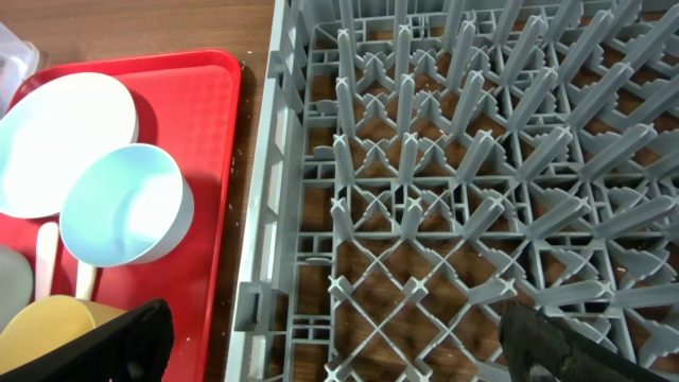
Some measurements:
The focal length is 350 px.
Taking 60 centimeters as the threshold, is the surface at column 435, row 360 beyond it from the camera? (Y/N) N
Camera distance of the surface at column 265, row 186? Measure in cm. 25.0 centimeters
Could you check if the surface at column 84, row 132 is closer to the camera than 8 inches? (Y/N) N
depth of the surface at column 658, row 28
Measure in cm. 28.2 centimeters
